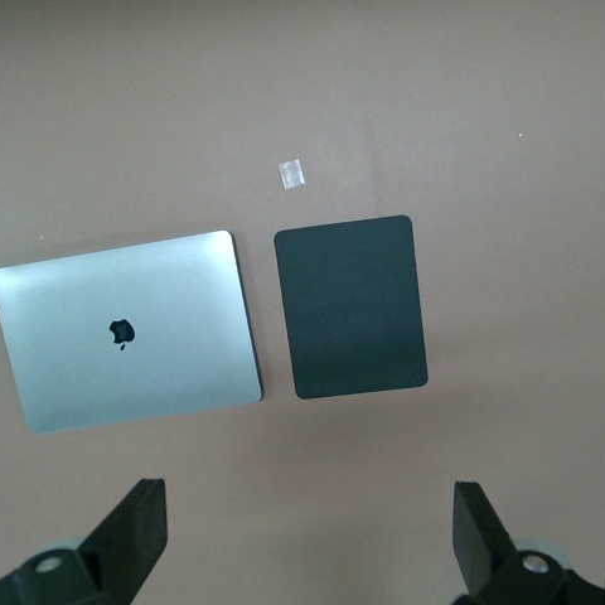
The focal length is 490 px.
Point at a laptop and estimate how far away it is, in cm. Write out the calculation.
Location: (131, 333)
Opposite edges: (9, 355), (246, 314)
Span in pixels = √((246 − 9)² + (355 − 314)²) = 241 px
True span ≈ 30.7 cm
Distance from the camera = focal length × true span ÷ span in pixels = 490 × 30.7 ÷ 241 = 62.4 cm
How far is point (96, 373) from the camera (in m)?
0.605
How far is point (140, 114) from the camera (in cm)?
56.4
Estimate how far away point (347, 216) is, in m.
0.572
